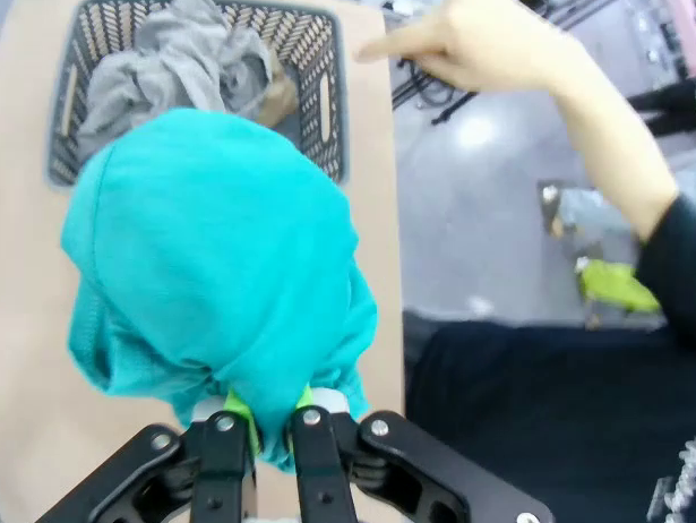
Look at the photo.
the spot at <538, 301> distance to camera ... 1.88m
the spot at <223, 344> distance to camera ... 0.11m
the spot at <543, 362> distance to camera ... 0.50m
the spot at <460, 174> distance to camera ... 1.72m
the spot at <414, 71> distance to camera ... 1.69m
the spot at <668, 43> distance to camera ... 3.05m
